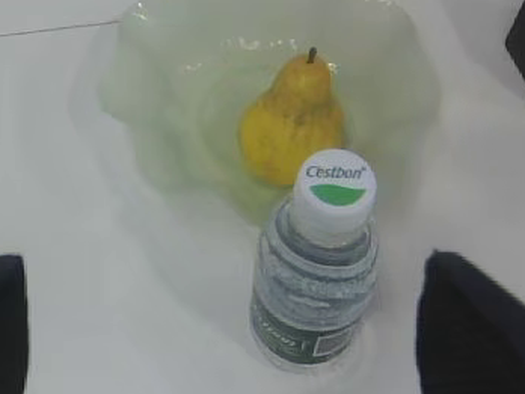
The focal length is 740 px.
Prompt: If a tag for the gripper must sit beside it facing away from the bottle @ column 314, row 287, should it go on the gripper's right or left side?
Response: Left

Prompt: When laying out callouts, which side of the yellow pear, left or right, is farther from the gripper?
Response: Right

